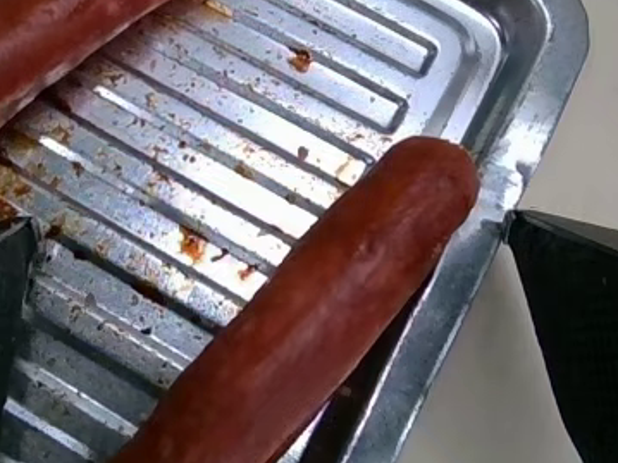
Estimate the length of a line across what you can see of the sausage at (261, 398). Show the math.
True span ≈ 1.6 cm
Edges: (204, 349), (300, 432)
Span in pixels = √((300 - 204)² + (432 - 349)²) = 127 px
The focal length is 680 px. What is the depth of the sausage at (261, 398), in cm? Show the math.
Depth = focal length × true span / span in pixels = 680 × 1.6 / 127 = 8.6 cm
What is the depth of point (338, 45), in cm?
12.2
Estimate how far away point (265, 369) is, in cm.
8.3
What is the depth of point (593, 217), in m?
0.114
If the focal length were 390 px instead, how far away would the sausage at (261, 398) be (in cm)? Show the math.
Depth = focal length × true span / span in pixels = 390 × 1.6 / 127 = 4.9 cm
